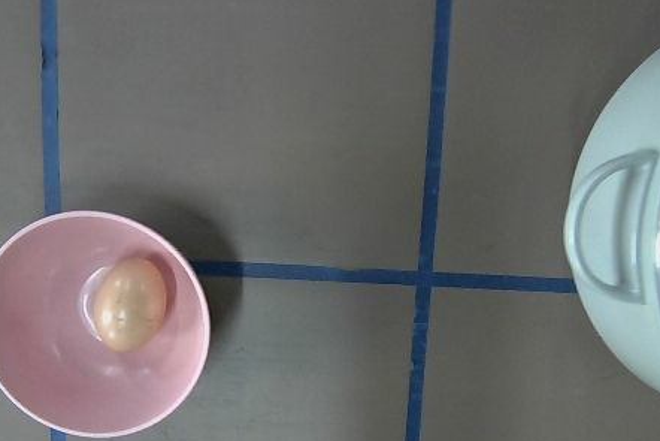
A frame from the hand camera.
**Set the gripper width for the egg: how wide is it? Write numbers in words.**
Forty-six millimetres.

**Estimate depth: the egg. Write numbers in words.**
Four hundred twenty-one millimetres.

